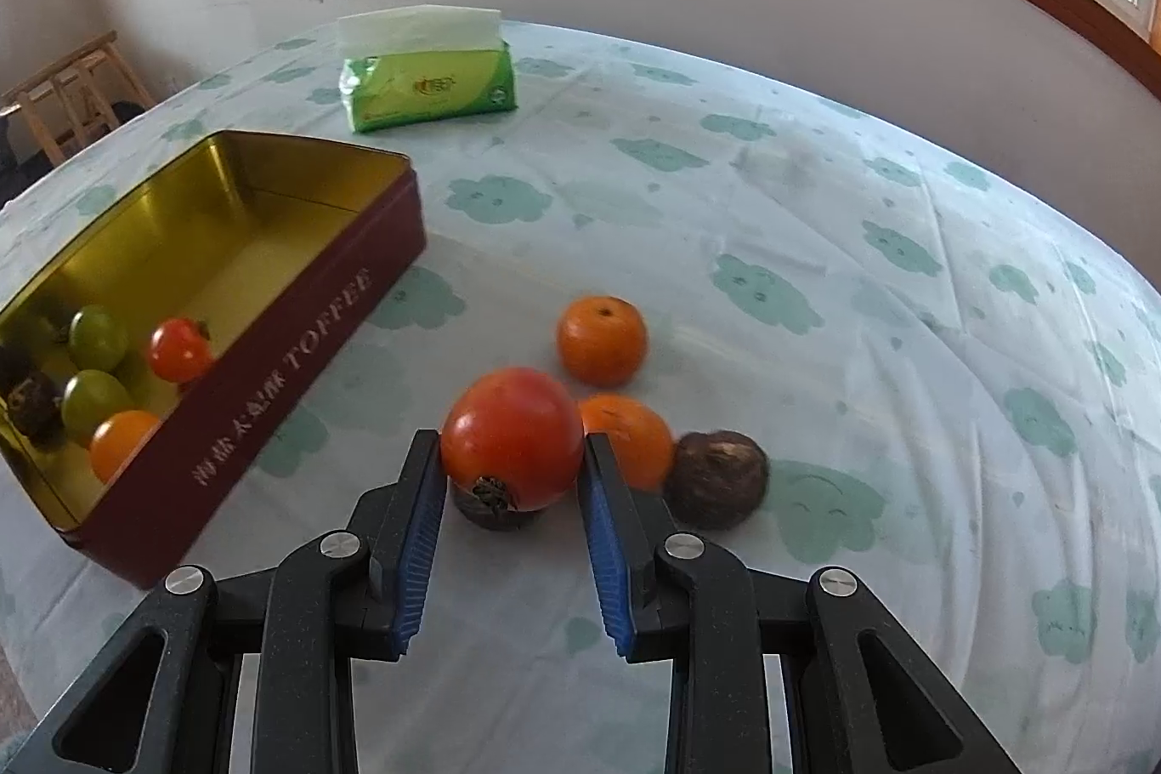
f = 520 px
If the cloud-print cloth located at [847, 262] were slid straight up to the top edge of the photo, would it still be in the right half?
yes
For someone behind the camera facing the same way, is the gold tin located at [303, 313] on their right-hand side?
no
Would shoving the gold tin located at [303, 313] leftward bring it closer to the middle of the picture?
no
